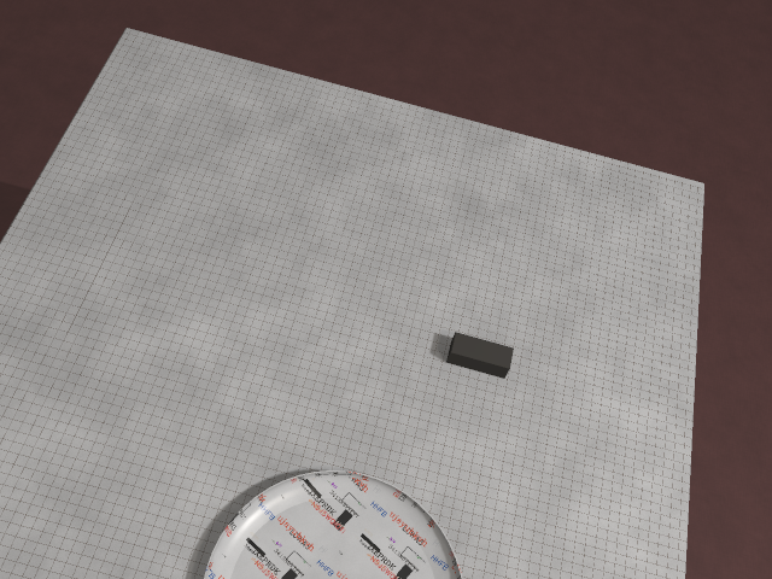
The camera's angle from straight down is 32°.
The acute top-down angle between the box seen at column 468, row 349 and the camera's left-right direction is 14°.
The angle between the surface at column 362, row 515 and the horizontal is 0°.
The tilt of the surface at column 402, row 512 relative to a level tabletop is 23°.
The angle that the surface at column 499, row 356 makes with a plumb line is 90°.
